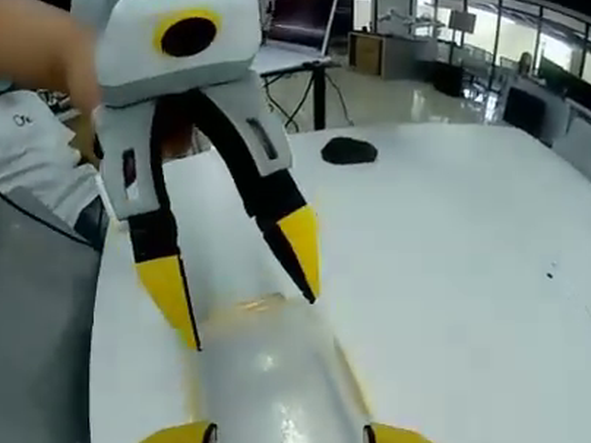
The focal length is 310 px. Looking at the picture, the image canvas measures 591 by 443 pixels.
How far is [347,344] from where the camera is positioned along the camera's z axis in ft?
0.890

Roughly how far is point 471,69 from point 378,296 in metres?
5.461

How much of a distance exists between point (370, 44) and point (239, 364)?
5134 millimetres

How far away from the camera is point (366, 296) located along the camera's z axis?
31.5 cm

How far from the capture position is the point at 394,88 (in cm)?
401.8

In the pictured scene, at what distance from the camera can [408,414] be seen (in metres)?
0.213

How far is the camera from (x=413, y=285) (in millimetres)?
325

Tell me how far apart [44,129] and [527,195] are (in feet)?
3.939

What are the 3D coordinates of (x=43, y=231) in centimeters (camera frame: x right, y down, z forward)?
(-32.5, -0.3, 30.2)

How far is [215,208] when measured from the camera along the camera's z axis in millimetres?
443

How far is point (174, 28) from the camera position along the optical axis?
0.344ft

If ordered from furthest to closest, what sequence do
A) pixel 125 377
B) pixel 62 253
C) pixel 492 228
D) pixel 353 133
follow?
pixel 353 133, pixel 492 228, pixel 62 253, pixel 125 377

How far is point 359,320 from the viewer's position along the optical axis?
0.957 ft

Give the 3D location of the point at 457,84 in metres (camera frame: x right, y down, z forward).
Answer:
(2.472, -2.236, 3.980)

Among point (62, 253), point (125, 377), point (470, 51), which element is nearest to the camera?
point (125, 377)

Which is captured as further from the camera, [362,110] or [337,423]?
[362,110]

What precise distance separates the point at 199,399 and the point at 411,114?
3476 millimetres

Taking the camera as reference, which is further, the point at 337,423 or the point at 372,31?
the point at 372,31

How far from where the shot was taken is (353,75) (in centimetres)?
453.8

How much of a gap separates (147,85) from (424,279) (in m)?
0.328

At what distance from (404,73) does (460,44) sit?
119.7cm

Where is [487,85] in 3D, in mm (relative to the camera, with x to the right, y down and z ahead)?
(3132, -2395, 4022)

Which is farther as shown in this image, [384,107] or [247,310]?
[384,107]
